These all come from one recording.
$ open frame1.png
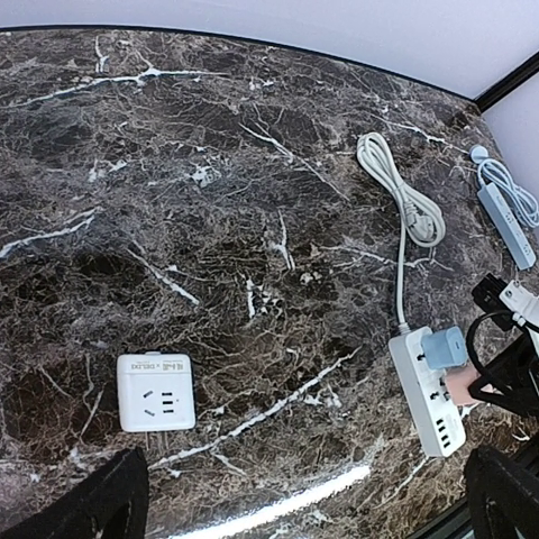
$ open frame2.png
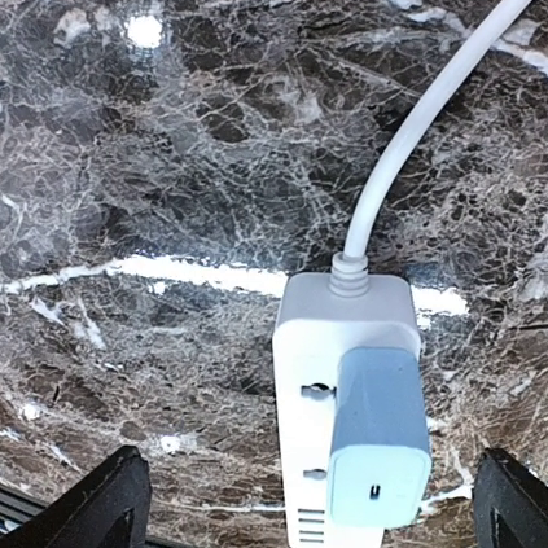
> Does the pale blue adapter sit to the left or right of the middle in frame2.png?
right
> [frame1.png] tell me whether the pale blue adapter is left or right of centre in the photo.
right
